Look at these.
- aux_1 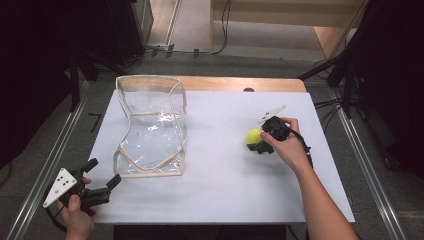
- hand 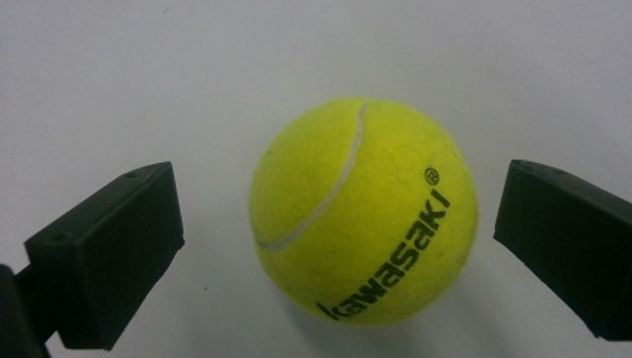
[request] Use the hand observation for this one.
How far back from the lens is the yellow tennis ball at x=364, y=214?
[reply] It's 7.0 cm away.
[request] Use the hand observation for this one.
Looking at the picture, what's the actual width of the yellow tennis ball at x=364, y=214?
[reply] I'd put it at 5.9 cm.
